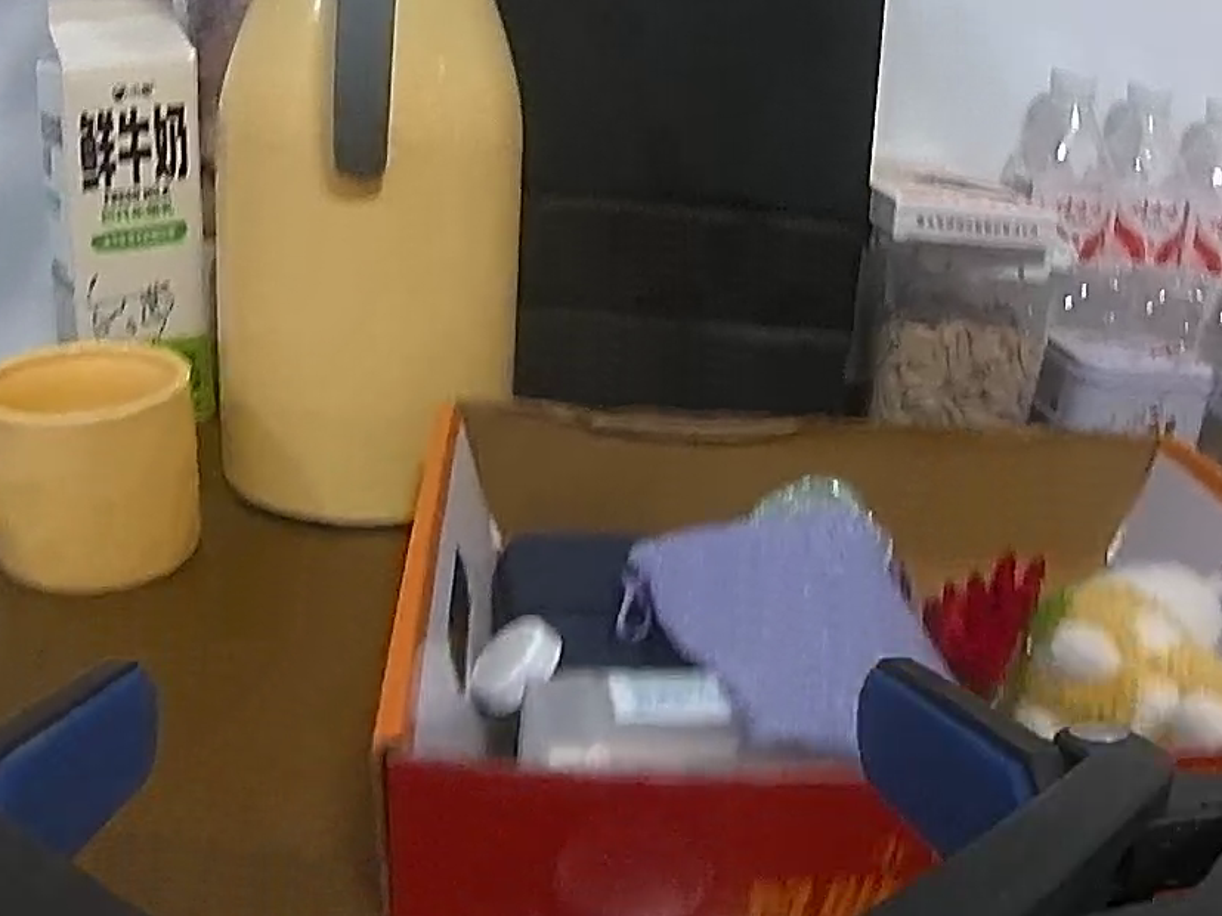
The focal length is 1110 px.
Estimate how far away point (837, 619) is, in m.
0.332
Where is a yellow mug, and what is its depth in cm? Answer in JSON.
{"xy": [84, 432], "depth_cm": 39.8}
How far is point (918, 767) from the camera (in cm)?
11.9
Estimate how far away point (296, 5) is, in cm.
42.9
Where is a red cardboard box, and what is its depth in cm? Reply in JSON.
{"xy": [503, 859], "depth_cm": 24.2}
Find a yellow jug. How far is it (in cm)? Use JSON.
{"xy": [371, 118], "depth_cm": 40.6}
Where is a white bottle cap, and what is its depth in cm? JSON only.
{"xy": [528, 638], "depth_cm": 33.5}
